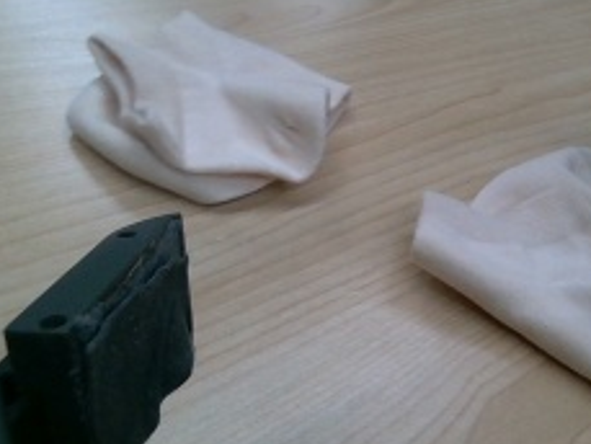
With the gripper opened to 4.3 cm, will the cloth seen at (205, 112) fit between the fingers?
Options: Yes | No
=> No
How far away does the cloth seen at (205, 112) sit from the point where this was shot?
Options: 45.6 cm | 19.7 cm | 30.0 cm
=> 19.7 cm
